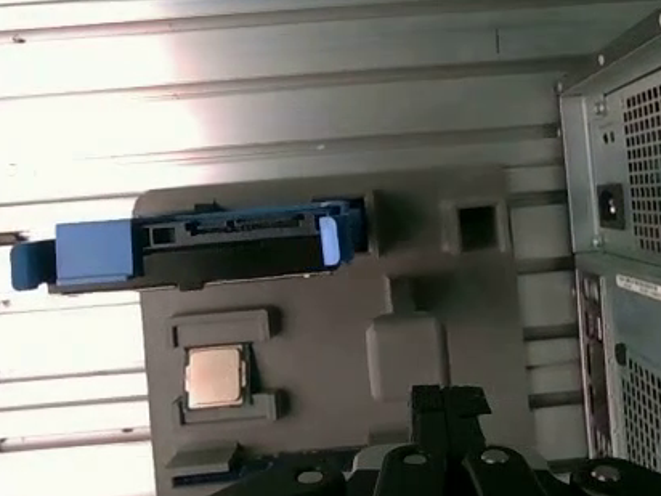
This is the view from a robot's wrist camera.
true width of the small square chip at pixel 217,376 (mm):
35
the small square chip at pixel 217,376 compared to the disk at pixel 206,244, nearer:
disk
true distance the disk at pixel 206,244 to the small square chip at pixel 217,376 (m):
0.165
